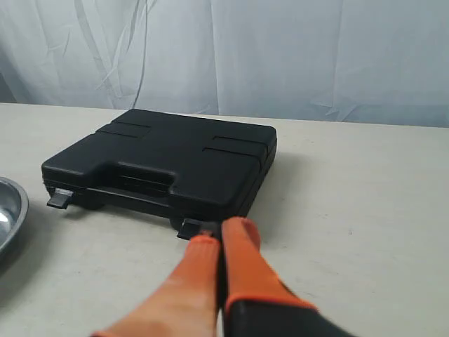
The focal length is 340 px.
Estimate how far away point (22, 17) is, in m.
0.816
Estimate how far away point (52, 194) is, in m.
0.458
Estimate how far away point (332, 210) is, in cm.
44.0
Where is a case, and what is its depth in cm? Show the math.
Pixel: (165, 161)
Edges: (46, 160), (259, 186)
Size in the image = √((259 - 46)² + (186 - 160)²) = 215 px
True size ≈ 28.4 cm
Depth = focal length · true size / size in the image = 340 · 28.4 / 215 = 44.9 cm
